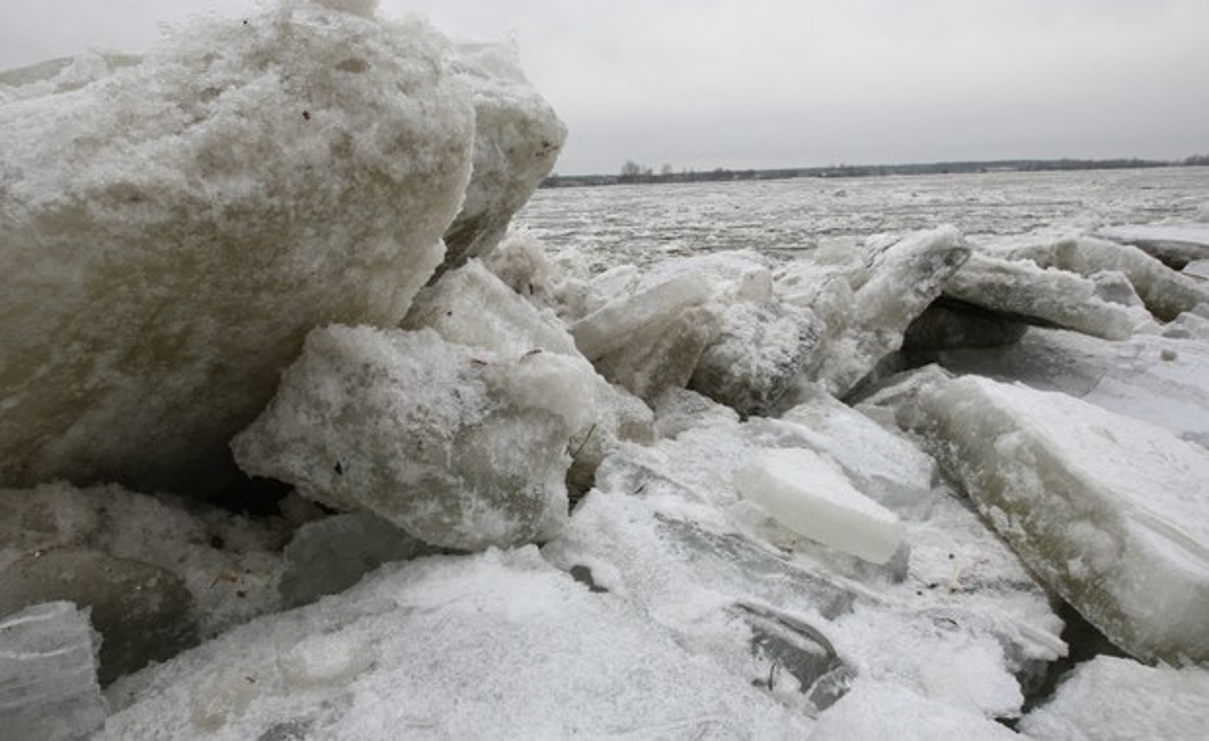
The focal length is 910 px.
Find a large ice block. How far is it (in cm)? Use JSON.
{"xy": [500, 147], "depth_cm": 279.3}
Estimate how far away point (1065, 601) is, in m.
2.403
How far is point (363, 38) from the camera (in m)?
1.862
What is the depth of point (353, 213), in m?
1.926
